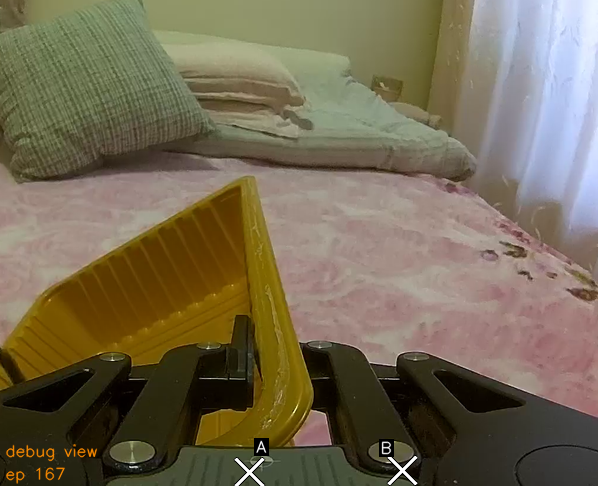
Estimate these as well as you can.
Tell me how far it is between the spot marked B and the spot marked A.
about 2.2 centimetres

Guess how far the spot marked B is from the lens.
about 5.6 centimetres

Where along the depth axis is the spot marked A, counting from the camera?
about 5.4 centimetres

